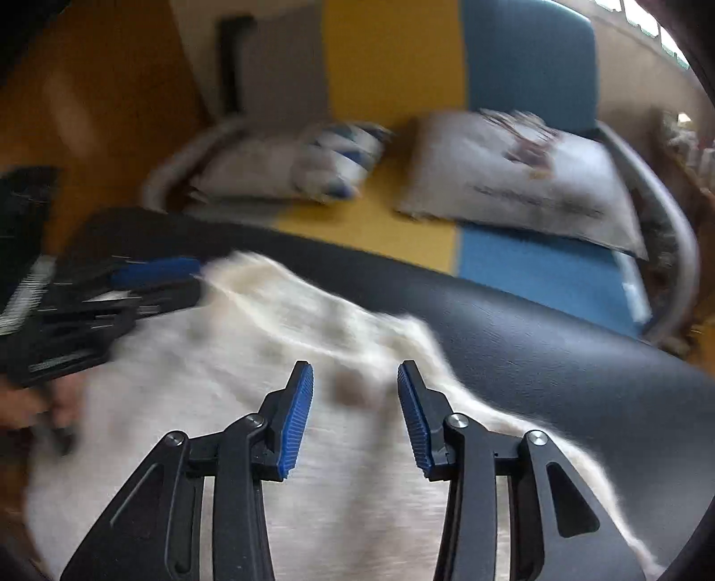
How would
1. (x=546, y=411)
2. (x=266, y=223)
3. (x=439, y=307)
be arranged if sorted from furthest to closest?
1. (x=266, y=223)
2. (x=439, y=307)
3. (x=546, y=411)

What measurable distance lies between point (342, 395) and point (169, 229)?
336 millimetres

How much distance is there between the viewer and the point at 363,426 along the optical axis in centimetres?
11.6

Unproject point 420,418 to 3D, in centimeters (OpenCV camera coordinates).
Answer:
(2.1, 3.8, 8.0)

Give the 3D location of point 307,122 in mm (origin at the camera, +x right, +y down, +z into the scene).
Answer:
(-145, -558, 739)

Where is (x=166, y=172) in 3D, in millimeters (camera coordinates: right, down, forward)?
(-539, -362, 597)

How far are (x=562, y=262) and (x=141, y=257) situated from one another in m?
0.659

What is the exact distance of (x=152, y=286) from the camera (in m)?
0.143

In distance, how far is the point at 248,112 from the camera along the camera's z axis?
0.771 meters

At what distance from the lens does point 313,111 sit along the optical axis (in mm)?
700

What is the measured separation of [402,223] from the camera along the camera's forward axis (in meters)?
0.505

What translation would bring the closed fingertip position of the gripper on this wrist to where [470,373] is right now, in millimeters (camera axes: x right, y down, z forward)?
(62, 4, 4)

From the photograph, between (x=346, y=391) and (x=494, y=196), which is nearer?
(x=346, y=391)

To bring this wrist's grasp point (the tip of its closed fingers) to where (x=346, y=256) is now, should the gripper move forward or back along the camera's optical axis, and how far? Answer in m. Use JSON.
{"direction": "forward", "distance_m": 0.076}

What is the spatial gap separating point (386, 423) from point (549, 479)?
7.7 cm

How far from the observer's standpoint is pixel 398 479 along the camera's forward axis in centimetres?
9.8

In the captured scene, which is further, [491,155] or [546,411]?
[491,155]

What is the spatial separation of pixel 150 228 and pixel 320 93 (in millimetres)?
629

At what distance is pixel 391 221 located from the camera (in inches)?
20.34

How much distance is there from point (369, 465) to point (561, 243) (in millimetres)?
522

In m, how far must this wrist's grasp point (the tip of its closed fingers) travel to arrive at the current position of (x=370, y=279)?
0.077

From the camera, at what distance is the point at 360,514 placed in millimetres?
92

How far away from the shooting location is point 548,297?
353 mm

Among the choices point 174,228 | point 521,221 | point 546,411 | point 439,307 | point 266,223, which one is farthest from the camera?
point 266,223

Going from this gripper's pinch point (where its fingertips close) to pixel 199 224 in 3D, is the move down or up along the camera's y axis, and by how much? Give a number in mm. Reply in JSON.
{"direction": "up", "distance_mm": 127}

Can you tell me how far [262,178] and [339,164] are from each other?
7.54 inches

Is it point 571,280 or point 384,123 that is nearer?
point 571,280
